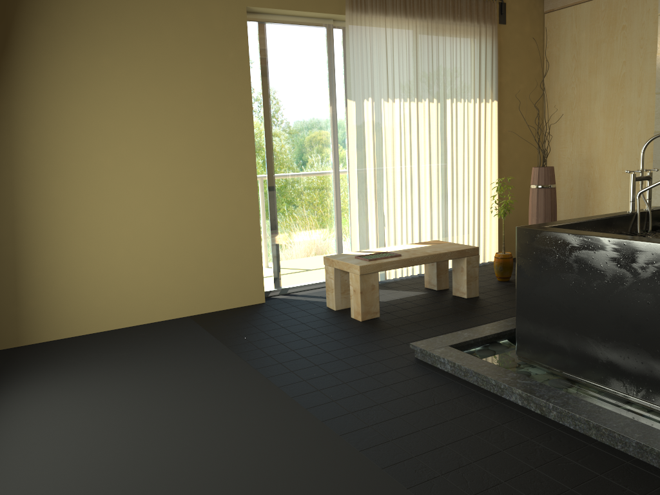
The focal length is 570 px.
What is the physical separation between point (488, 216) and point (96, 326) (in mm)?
3784

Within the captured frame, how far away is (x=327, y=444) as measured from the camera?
7.67 feet

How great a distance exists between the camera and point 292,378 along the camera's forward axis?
10.0 feet

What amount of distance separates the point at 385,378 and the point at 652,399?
48.0 inches

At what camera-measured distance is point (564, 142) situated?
586 cm

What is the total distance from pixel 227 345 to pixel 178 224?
1.11 m

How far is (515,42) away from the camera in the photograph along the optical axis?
18.8ft

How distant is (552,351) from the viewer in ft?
9.47

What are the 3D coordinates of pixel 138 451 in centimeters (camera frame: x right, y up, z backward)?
(-79, -88, -235)

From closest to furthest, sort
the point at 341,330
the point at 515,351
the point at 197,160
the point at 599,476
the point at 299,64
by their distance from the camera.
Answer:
the point at 599,476, the point at 515,351, the point at 341,330, the point at 197,160, the point at 299,64

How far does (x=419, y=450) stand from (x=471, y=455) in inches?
7.9

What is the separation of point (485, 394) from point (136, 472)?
1595mm

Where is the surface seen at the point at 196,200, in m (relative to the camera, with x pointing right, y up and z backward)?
(-1.01, 0.29, -4.30)

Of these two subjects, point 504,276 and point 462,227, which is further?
point 462,227

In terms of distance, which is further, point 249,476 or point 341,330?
point 341,330

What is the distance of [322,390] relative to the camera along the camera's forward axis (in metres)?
2.88

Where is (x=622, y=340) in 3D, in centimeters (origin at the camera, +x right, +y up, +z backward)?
(130, -45, -254)

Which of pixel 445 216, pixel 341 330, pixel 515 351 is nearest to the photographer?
pixel 515 351

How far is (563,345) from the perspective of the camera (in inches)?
111

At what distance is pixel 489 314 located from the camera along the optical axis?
4.04 m

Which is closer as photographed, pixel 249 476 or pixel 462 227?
pixel 249 476

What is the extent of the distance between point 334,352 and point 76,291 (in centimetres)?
189

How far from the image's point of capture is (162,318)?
4.27 meters
